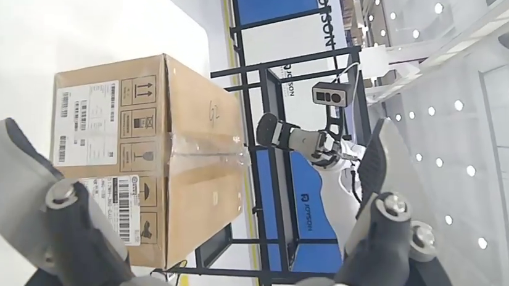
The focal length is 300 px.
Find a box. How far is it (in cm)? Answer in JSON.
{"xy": [150, 137], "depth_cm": 33.5}
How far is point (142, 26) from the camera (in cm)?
60.8
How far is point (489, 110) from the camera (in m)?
4.516
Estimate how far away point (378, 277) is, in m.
0.064
